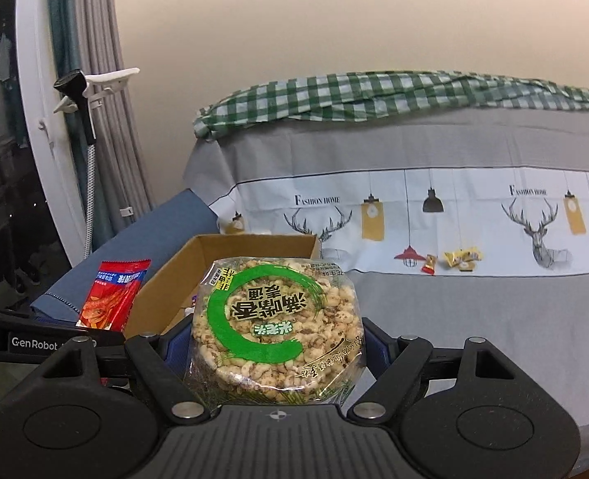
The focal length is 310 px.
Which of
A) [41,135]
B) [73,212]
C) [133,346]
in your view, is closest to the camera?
[133,346]

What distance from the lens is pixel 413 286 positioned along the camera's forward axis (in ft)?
1.989

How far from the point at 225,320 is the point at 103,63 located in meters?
1.255

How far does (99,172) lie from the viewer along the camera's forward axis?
34.88 inches

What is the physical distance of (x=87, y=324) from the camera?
190mm

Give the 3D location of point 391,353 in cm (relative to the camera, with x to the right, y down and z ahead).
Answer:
(3.4, 3.9, 9.8)

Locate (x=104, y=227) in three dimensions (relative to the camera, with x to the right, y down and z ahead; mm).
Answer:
(-674, -46, 952)

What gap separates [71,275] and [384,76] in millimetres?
909

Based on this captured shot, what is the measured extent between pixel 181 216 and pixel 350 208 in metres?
0.441

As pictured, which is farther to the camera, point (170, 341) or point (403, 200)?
point (403, 200)

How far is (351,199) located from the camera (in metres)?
0.816

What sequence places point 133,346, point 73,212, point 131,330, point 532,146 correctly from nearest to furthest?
point 133,346
point 131,330
point 532,146
point 73,212

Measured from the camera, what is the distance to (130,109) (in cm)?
105.4

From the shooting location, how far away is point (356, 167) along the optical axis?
31.64 inches

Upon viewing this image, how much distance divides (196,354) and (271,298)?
0.126 feet

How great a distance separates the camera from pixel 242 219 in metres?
0.873

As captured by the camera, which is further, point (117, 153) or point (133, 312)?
point (117, 153)

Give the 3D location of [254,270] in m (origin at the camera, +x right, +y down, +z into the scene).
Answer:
(-0.018, 0.014, 0.137)

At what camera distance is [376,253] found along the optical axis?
72.9cm

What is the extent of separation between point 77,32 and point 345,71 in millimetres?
958

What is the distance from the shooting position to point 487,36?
67.7 cm

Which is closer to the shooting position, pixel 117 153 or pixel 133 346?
pixel 133 346

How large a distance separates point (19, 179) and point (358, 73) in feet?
5.061
